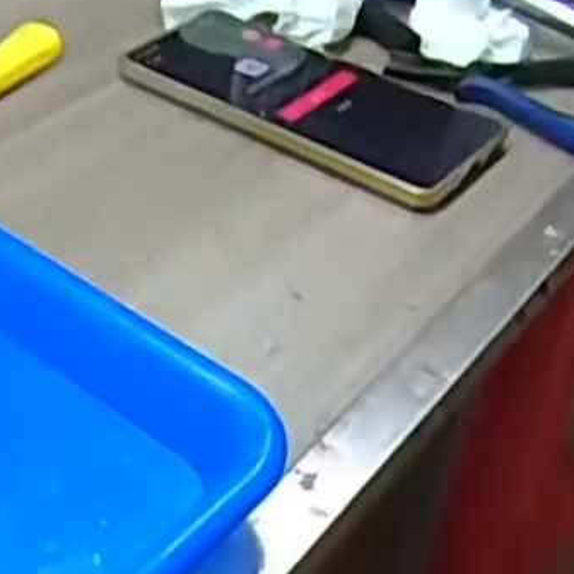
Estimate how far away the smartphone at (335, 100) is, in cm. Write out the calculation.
Edge pixels: (141, 45), (475, 177)
True span across the line of sight: about 16.5 cm
Span in pixels = sqrt((475 - 141)^2 + (177 - 45)^2) = 359 px
Focal length: about 1130 px
Distance = focal length * true span / span in pixels = 1130 * 16.5 / 359 = 51.9 cm
